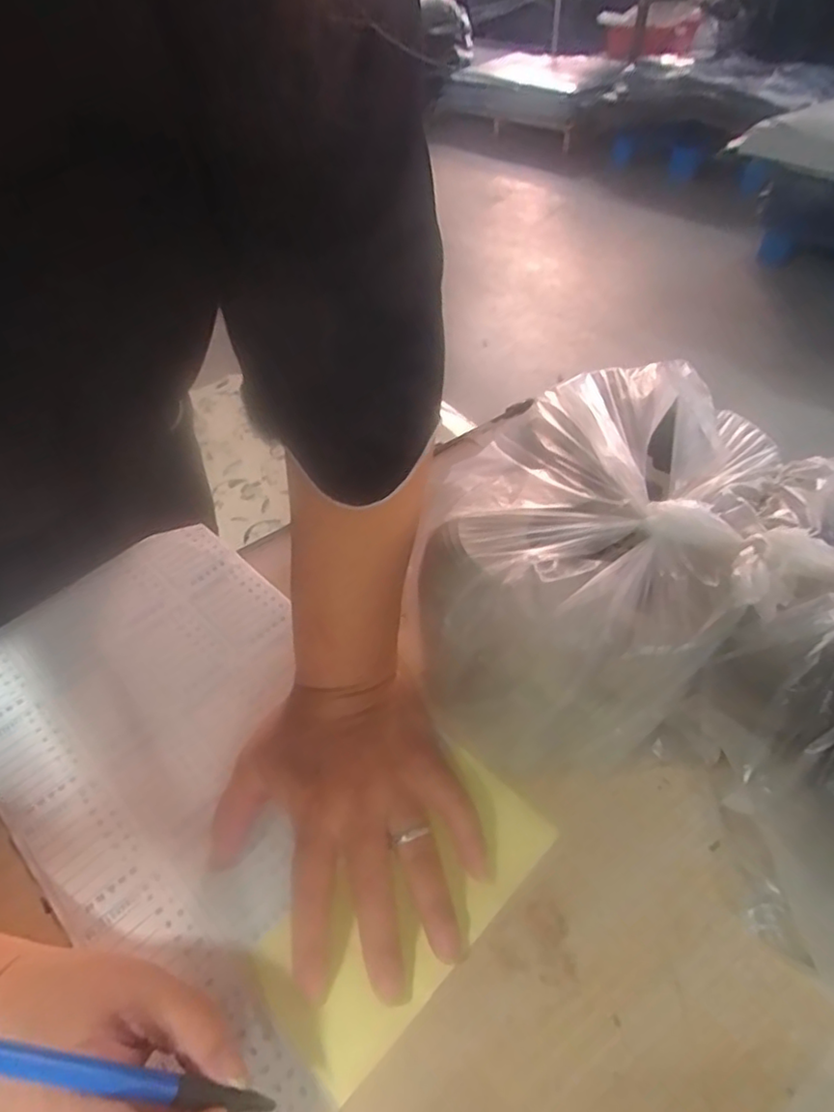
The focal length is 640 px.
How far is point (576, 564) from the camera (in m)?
0.290
